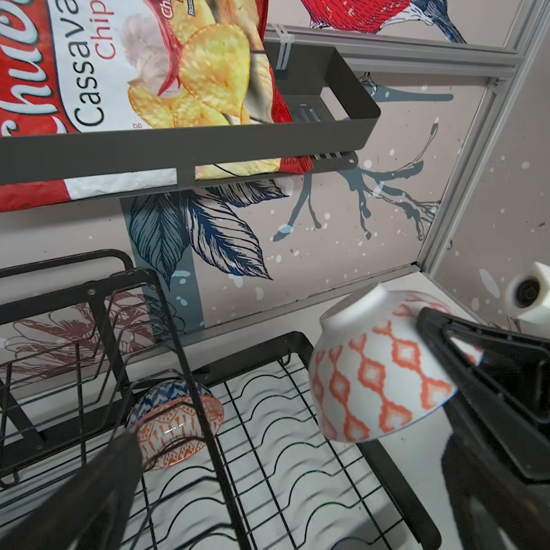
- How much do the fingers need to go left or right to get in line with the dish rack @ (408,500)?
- 135 mm to the right
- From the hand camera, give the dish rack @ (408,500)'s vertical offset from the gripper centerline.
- 281 mm down
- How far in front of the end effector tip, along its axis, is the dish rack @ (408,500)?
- around 136 mm
